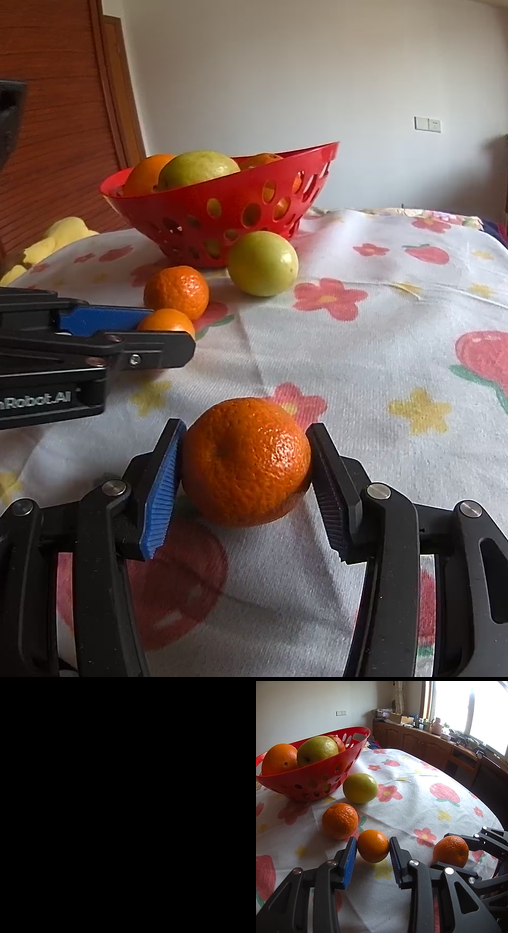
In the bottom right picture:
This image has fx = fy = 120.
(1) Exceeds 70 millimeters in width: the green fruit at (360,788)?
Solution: no
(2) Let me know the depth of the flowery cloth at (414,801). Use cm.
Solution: I'd say 20.7 centimeters.
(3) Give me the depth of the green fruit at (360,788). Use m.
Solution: 0.170 meters, roughly.
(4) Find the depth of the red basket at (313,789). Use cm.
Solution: The depth is 15.9 centimeters.
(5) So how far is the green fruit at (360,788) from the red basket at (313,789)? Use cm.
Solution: About 7.2 centimeters.
